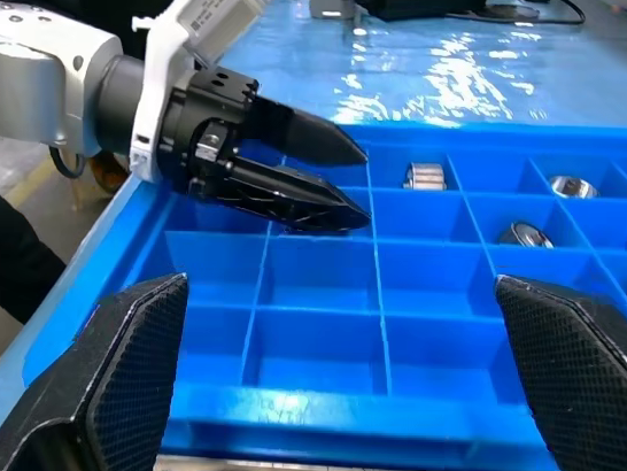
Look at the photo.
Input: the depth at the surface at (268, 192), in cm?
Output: 21.8 cm
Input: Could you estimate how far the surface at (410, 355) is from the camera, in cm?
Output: 20.3 cm
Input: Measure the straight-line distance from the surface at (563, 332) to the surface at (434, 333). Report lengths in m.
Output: 0.120 m
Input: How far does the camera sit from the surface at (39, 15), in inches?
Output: 8.1 in
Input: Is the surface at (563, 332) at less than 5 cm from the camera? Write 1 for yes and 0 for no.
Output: 0
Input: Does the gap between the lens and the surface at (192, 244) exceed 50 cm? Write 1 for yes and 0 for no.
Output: 0
